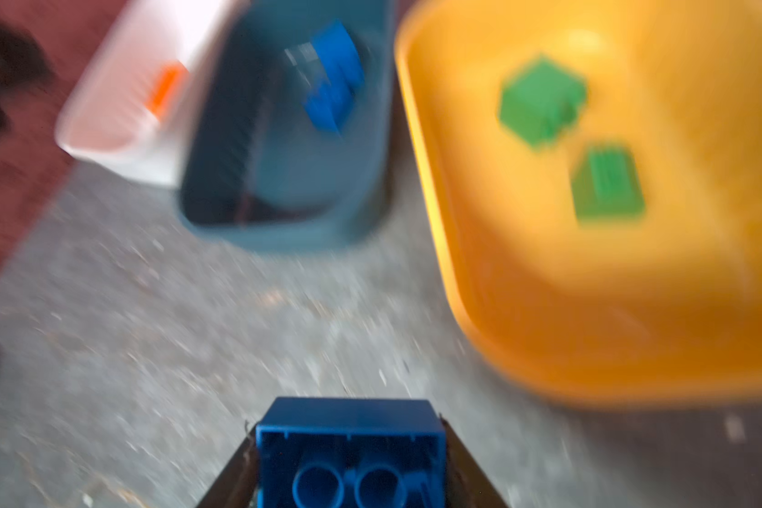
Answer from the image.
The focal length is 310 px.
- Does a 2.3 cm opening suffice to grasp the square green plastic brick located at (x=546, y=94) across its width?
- no
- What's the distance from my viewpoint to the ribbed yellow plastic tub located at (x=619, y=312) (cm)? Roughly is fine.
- 17 cm
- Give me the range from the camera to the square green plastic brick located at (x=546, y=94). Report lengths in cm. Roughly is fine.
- 19 cm
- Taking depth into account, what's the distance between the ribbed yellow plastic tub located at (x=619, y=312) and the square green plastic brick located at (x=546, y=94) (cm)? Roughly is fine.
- 13 cm
